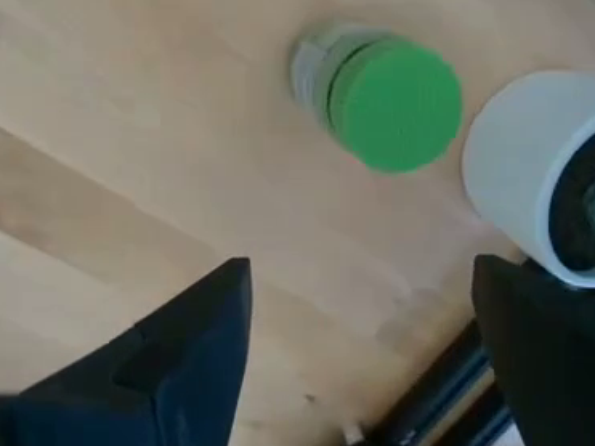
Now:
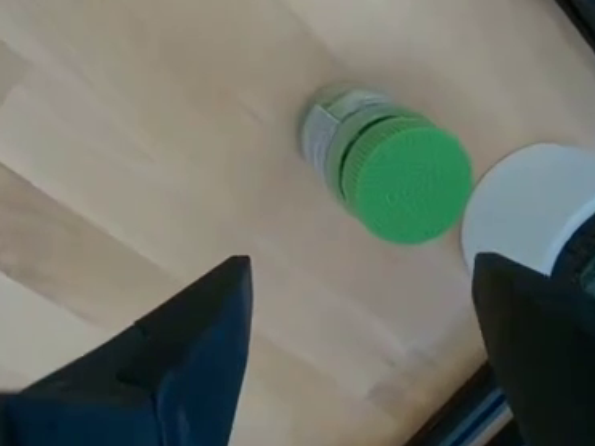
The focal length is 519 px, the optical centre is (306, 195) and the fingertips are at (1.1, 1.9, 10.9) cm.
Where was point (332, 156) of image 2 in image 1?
[320, 91]
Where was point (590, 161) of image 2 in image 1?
[591, 83]
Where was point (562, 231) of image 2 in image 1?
[562, 153]
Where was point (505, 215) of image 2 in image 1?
[506, 142]
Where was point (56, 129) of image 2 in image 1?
[43, 84]
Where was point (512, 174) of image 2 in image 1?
[512, 101]
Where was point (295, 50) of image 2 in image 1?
out of view
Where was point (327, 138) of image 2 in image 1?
[316, 74]
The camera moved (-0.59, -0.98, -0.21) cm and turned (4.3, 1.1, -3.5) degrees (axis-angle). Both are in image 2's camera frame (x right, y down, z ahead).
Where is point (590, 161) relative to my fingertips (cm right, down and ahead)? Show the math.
In image 1: (591, 83)
Lens distortion: small
With the camera's turn undone = (591, 83) rotated by (-4.3, -1.1, 3.5) degrees = (580, 141)
Parallax in y = 141 - 161 = -20 px
Pixels from centre = 141 - 195 = -54 px
Depth = (focal length * move down - pixels from centre * move ahead) / parallax = (519 * (-0.98) - (-54) * (-0.21)) / (-20) = (-508.62 - 11.34) / (-20) = -519.96 / (-20) = 26.0 cm
Right of the camera ≈ 14.4 cm
Down from the camera ≈ -1.7 cm
From the fingertips = (right, down, depth) - fingertips = (14.4, -1.7, 26.0) - (1.1, 1.9, 10.9) = (13.3, -3.6, 15.1) cm
If I closed now, would that point be between the fingertips? no
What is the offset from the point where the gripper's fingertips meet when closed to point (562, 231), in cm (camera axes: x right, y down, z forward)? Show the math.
In image 1: (562, 153)
Lens distortion: small
With the camera's turn undone = (562, 153) rotated by (-4.3, -1.1, 3.5) degrees = (550, 207)
Parallax in y = 207 - 231 = -24 px
Pixels from centre = 207 - 195 = 12 px
Depth = (focal length * move down - pixels from centre * move ahead) / parallax = (519 * (-0.98) - 12 * (-0.21)) / (-24) = (-508.62 - (-2.52)) / (-24) = -506.1 / (-24) = 21.1 cm
Right of the camera = (x - centre x) * depth / focal length = (562 - 306) * 21.1 / 519 = 10.4 cm
Down from the camera = (y - centre y) * depth / focal length = (231 - 195) * 21.1 / 519 = 1.5 cm
From the fingertips = (right, down, depth) - fingertips = (10.4, 1.5, 21.1) - (1.1, 1.9, 10.9) = (9.3, -0.4, 10.2) cm
If I closed now, would that point be between the fingertips? no
